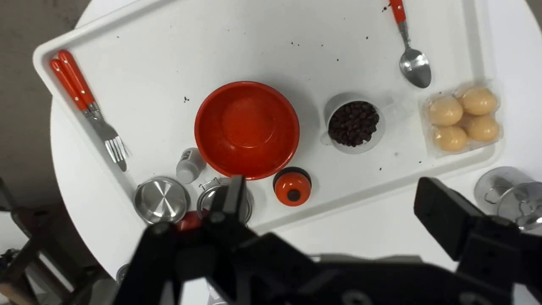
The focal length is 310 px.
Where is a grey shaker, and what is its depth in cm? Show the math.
Location: (189, 167)
Endpoints: (180, 159), (200, 173)
Apparent size = sqrt((200 - 180)^2 + (173 - 159)^2) = 24 px
True size: about 4.1 cm
Distance from the camera = focal length * true size / apparent size = 310 * 4.1 / 24 = 53.0 cm
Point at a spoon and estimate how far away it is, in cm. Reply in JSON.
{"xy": [415, 68], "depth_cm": 47.8}
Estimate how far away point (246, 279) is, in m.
0.098
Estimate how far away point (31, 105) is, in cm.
130.2
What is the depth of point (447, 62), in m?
0.494
